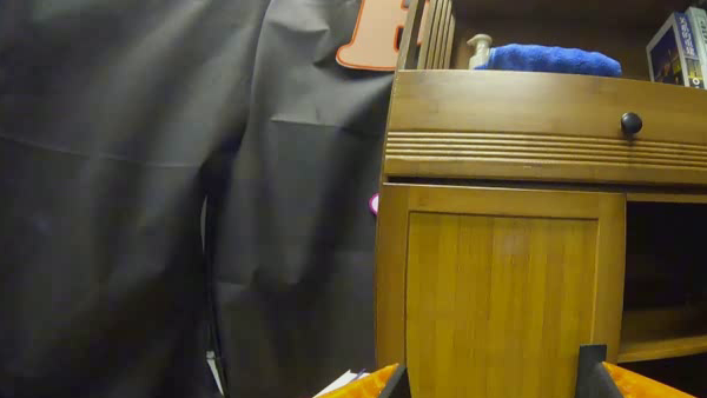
Query: Let me know the depth of the wooden double-door shoe cabinet seen at x=575, y=118. Use a full sentence.
Result: Relative to the camera, the wooden double-door shoe cabinet seen at x=575, y=118 sits at a depth of 343 millimetres.
Query: Let me know the depth of the point at x=630, y=311. Use a full sentence.
Result: Relative to the camera, the point at x=630, y=311 sits at a depth of 517 millimetres.
Query: Let me know the depth of the point at x=687, y=317. Use a full sentence.
Result: Relative to the camera, the point at x=687, y=317 sits at a depth of 403 millimetres.
